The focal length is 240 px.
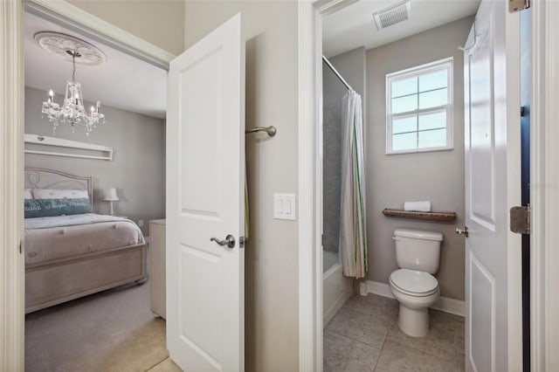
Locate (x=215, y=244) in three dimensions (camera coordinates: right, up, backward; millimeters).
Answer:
(-340, -312, -1248)

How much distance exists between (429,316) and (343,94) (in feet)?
7.37

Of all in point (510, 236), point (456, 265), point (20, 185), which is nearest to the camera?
point (510, 236)

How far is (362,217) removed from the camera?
7.62ft

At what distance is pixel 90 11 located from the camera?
4.02 feet

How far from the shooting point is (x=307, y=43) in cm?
109

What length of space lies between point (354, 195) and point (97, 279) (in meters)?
2.86

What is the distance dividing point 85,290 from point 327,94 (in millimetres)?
3245

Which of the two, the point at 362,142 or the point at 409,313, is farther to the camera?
the point at 362,142

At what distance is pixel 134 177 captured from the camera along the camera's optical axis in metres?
5.01

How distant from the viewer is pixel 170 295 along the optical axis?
1.57m

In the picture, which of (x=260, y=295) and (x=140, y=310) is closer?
(x=260, y=295)

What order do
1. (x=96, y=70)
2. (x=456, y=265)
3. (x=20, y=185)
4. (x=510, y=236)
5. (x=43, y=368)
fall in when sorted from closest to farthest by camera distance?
(x=510, y=236)
(x=20, y=185)
(x=43, y=368)
(x=456, y=265)
(x=96, y=70)

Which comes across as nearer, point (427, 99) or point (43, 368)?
point (43, 368)

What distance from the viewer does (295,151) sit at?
1.15m

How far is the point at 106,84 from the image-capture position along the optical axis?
139 inches

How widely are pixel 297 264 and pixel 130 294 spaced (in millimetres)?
2463

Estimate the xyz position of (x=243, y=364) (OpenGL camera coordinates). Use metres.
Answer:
(-0.18, -0.88, -1.16)

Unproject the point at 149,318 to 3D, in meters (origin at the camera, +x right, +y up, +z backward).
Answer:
(-1.20, -1.22, -2.18)

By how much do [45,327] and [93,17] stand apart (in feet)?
8.10

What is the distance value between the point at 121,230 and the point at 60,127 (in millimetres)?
2687

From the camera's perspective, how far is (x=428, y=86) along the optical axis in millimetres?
2375

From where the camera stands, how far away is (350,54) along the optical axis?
2.61 meters
